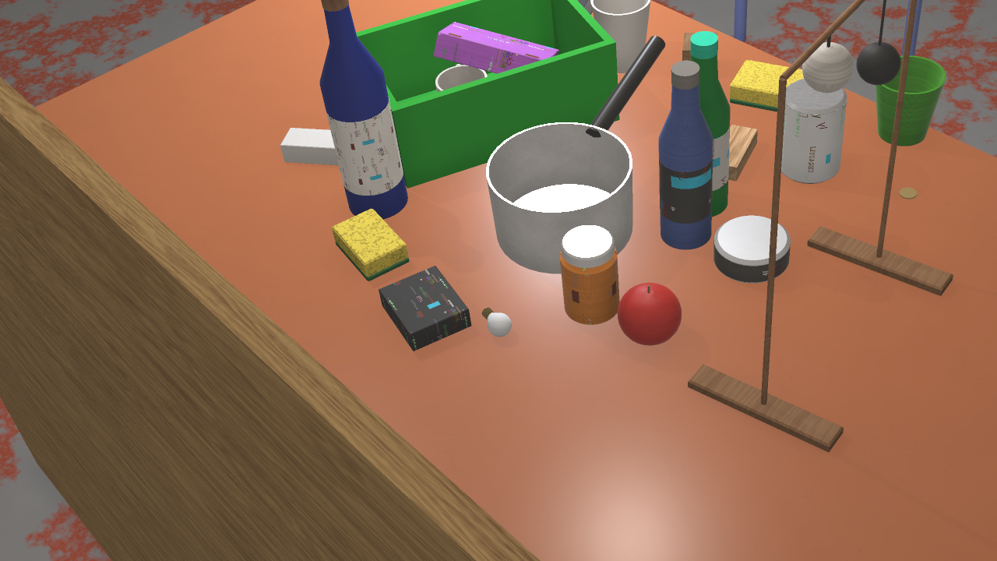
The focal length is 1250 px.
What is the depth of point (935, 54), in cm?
278.9
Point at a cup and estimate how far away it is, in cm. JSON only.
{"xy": [914, 104], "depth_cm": 150.6}
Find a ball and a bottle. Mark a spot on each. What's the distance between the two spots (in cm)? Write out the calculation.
Ball: at (829, 68), depth: about 104.8 cm
Bottle: at (685, 164), depth: about 137.8 cm
Offset in the image plane: about 8.7 cm
Depth offset = 137.8 - 104.8 = 33.0 cm
Total distance = sqrt(offset in the image plane^2 + depth offset^2) = sqrt(8.7^2 + 33.0^2) = 34.1 cm
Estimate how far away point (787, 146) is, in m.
1.507
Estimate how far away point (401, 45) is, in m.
1.692
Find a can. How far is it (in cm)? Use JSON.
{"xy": [749, 248], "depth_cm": 140.1}
